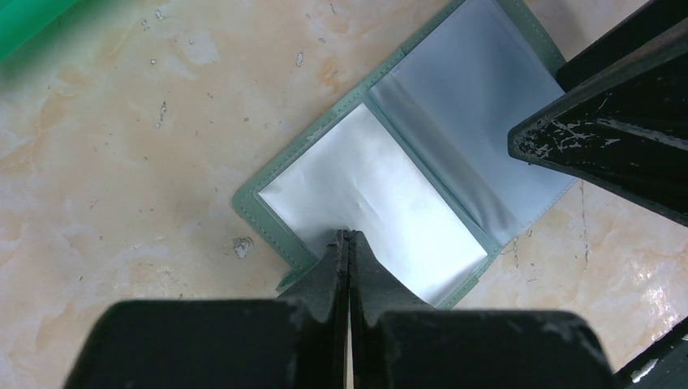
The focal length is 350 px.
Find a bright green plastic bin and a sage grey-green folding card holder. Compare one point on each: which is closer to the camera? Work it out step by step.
Bright green plastic bin: pixel (24, 20), depth ~ 10.9 cm
Sage grey-green folding card holder: pixel (400, 172), depth ~ 15.9 cm
Comparison: 10.9 < 15.9
Closer to the camera: bright green plastic bin
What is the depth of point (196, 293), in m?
0.15
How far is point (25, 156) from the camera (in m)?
0.14
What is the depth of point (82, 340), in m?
0.14
